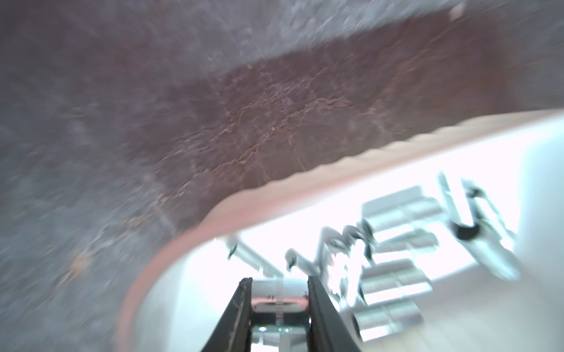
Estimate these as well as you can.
The segment joining the surface at x=47, y=216 and the surface at x=351, y=290 has a length of 20.2 centimetres.
The depth at the surface at x=168, y=128 is 11.5 centimetres.
Along the camera's viewing axis, the surface at x=482, y=230 is 13.2 centimetres out.
The real-world distance between the surface at x=386, y=275 and the surface at x=168, y=128 is approximately 17.3 centimetres.
